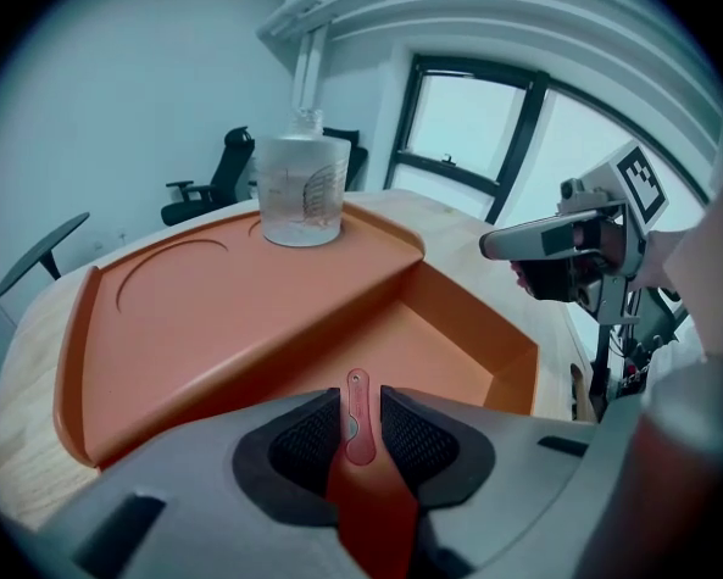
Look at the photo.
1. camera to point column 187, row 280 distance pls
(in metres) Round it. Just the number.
0.08
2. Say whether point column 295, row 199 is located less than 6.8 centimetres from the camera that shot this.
no
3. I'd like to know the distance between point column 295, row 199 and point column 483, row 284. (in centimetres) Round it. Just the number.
32
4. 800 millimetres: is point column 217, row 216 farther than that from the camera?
no
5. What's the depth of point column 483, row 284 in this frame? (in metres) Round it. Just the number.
0.29
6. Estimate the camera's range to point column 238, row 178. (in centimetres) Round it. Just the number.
113
